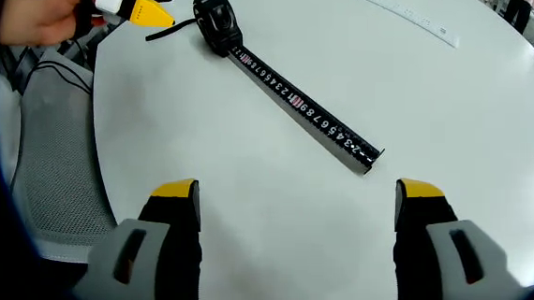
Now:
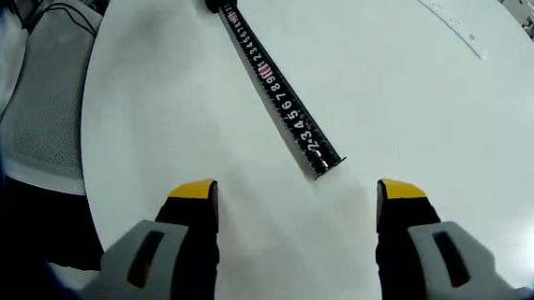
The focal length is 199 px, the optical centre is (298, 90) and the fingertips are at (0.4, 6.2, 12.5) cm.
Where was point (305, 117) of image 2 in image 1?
[343, 129]
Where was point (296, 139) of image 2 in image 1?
[342, 147]
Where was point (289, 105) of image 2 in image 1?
[326, 123]
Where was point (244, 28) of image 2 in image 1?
[262, 67]
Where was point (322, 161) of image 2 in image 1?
[366, 158]
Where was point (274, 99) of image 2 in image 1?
[313, 122]
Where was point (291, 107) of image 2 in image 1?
[329, 124]
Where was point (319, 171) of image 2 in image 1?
[368, 166]
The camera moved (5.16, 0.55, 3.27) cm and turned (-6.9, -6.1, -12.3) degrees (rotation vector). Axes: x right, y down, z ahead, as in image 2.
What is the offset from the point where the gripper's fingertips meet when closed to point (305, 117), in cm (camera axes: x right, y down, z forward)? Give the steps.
Match in image 1: (343, 129)
Lens distortion: small
Corrected for the turn = (343, 129) rotated by (6.9, 6.1, 12.3) degrees = (358, 116)
Shift in x = 358 - 305 = 53 px
Pixels from centre = 358 - 298 = 60 px
Depth = (focal length * move right - pixels from centre * move ahead) / shift = (199 * 5.16 - 60 * 3.27) / 53 = (1026.84 - 196.2) / 53 = 830.64 / 53 = 15.7 cm
Right of the camera = (x - centre x) * depth / focal length = (305 - 298) * 15.7 / 199 = 0.6 cm
Down from the camera = (y - centre y) * depth / focal length = (117 - 90) * 15.7 / 199 = 2.1 cm
From the fingertips = (right, down, depth) - fingertips = (0.6, 2.1, 15.7) - (0.4, 6.2, 12.5) = (0.2, -4.1, 3.2) cm
Is that point where the fingertips would close? no
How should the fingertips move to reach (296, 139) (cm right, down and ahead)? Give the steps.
Match in image 1: (342, 147)
Lens distortion: small
Corrected for the turn = (342, 147) rotated by (6.9, 6.1, 12.3) degrees = (352, 133)
Shift in x = 352 - 296 = 56 px
Pixels from centre = 352 - 298 = 54 px
Depth = (focal length * move right - pixels from centre * move ahead) / shift = (199 * 5.16 - 54 * 3.27) / 56 = (1026.84 - 176.58) / 56 = 850.26 / 56 = 15.2 cm
Right of the camera ~ -0.2 cm
Down from the camera ~ 3.9 cm
From the fingertips = (right, down, depth) - fingertips = (-0.2, 3.9, 15.2) - (0.4, 6.2, 12.5) = (-0.6, -2.3, 2.7) cm
Is that point where the fingertips would close? no
